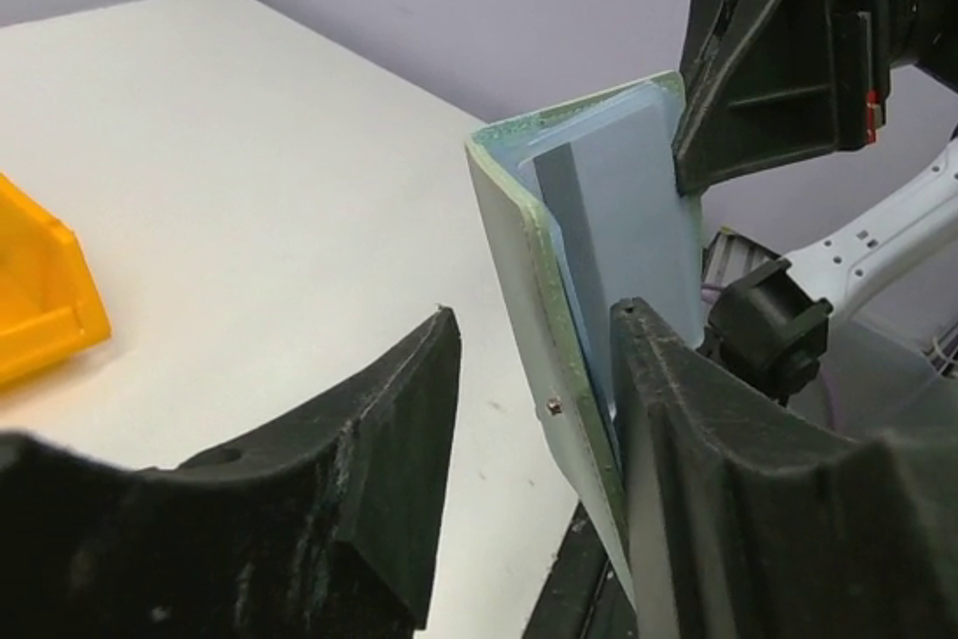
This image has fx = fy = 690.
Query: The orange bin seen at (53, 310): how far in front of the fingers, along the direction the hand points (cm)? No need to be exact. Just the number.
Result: 15
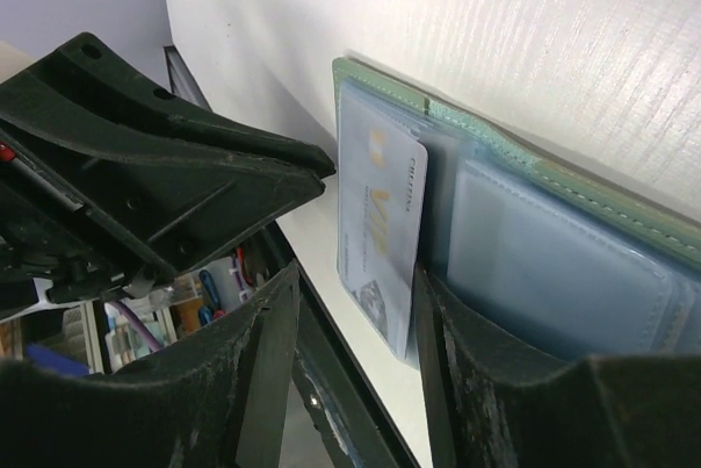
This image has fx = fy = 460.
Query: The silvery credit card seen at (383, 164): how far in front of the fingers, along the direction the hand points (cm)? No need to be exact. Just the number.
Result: 3
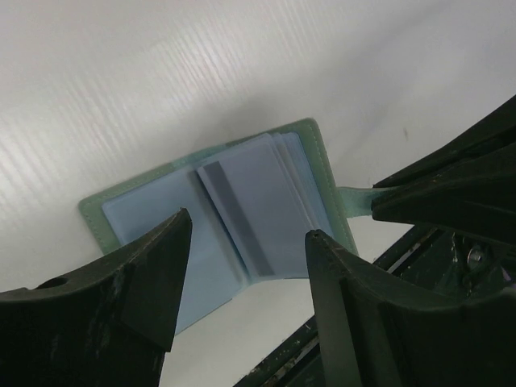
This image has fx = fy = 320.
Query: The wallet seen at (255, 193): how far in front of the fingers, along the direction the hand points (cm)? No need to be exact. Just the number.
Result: 4
